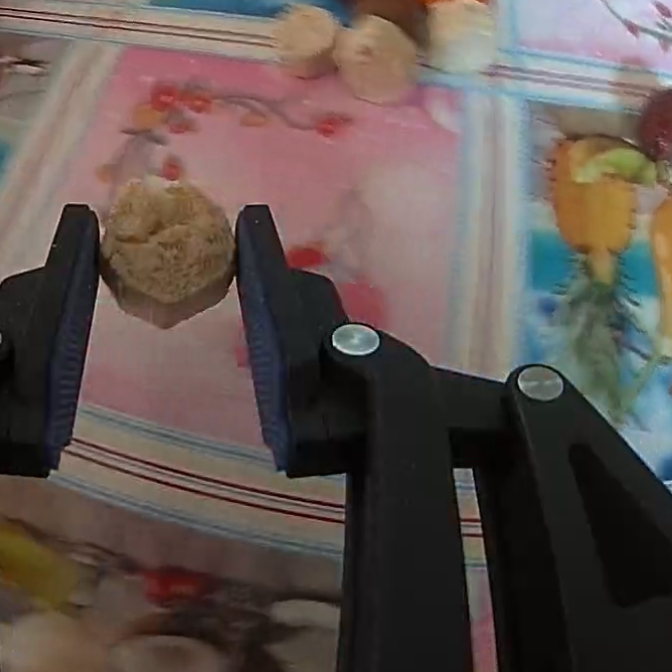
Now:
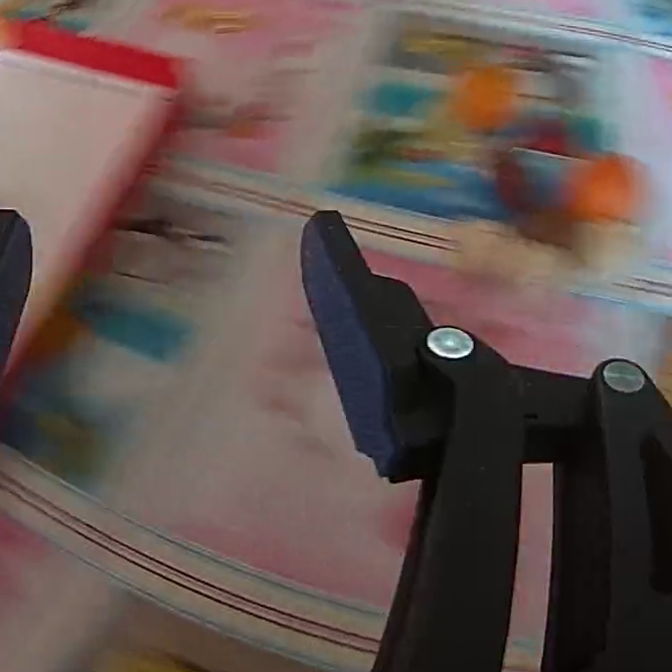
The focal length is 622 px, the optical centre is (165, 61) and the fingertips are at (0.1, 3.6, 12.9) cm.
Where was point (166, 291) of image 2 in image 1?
out of view
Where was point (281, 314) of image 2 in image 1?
[101, 123]
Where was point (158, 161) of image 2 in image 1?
out of view
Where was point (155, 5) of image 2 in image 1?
out of view
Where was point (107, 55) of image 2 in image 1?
out of view
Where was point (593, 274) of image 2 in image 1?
[446, 62]
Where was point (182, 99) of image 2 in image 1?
out of view
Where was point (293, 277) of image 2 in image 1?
[112, 85]
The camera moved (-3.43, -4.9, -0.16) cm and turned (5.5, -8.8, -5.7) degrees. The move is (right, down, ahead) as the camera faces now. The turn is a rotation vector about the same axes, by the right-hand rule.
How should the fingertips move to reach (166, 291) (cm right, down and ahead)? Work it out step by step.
In image 1: out of view, so can't triangulate
Depth by eye: about 21.7 cm
Right of the camera: about 0.0 cm
Down from the camera: about 8.4 cm
Offset = (right, down, depth) - fingertips = (0.0, 8.4, 21.7) - (0.1, 3.6, 12.9) = (-0.1, 4.8, 8.8) cm
Between the fingers? no
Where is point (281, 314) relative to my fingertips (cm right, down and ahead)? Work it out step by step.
In image 1: (101, 123)
Lens distortion: too large to triangulate
Depth by eye: about 20.1 cm
Right of the camera: about 4.0 cm
Down from the camera: about 8.8 cm
Offset = (right, down, depth) - fingertips = (4.0, 8.8, 20.1) - (0.1, 3.6, 12.9) = (3.9, 5.2, 7.2) cm
Between the fingers? no
